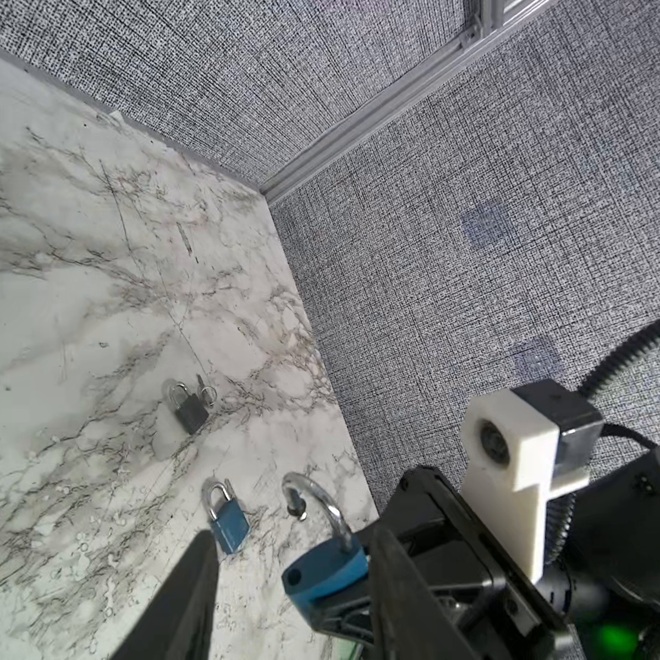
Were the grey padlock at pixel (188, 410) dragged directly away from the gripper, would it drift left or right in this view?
Left

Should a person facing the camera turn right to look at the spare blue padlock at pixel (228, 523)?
Yes

